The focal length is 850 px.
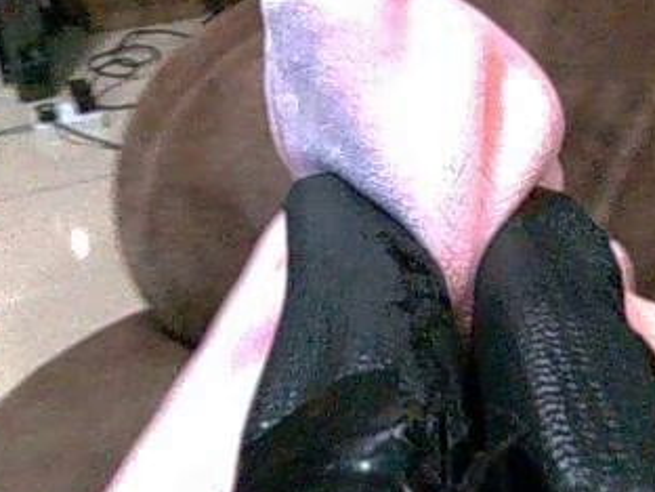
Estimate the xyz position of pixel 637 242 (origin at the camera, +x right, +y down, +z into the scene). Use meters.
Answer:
(0.201, -0.002, 0.549)

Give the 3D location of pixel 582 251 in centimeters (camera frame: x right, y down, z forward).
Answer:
(2.3, 0.0, 7.5)

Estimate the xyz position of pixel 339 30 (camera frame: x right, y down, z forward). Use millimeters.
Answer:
(1, -22, 86)

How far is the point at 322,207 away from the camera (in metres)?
0.08

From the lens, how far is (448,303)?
73 millimetres

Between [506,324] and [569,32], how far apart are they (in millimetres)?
554

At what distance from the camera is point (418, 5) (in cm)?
8.9

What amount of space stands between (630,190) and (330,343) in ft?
1.72

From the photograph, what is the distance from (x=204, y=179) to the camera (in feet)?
2.13

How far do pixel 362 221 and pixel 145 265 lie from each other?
2.061 ft

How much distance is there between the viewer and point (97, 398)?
68.9 centimetres

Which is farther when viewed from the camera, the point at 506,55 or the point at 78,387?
the point at 78,387

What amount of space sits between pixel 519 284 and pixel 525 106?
0.02 metres

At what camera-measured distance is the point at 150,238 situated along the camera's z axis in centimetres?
67.4

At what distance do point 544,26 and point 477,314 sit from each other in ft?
1.83

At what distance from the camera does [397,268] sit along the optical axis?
2.84 inches

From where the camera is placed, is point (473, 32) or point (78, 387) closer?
point (473, 32)

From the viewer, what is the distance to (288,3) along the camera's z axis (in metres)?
0.09

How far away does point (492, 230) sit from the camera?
7.9 cm
